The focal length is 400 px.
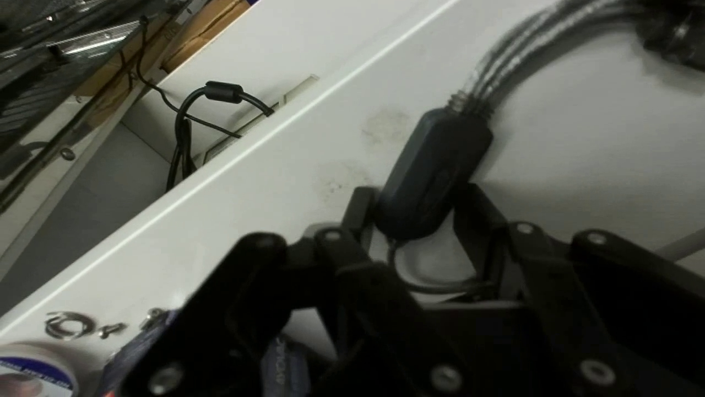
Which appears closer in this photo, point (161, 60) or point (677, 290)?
point (677, 290)

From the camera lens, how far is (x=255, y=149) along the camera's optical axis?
0.513ft

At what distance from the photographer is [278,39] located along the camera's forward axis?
43.0 centimetres

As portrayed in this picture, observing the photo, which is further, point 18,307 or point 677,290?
point 18,307

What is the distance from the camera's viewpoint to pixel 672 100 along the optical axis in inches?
6.26

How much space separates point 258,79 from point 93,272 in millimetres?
317

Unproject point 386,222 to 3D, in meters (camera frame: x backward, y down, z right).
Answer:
(-0.163, 0.009, 0.013)

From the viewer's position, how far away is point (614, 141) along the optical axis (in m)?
0.168

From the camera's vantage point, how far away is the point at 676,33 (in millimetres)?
133

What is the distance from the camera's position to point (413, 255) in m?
0.186

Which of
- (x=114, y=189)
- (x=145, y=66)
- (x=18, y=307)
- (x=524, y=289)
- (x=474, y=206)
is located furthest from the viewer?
(x=145, y=66)

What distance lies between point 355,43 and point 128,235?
0.336 m

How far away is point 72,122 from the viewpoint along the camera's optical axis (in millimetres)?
332

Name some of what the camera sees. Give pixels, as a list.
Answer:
- grey cable [434,166]

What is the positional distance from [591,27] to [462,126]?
5.4 cm

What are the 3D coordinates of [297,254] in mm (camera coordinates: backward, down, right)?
(-121, 16, -17)

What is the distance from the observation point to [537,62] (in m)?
0.146

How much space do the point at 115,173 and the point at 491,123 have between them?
367mm
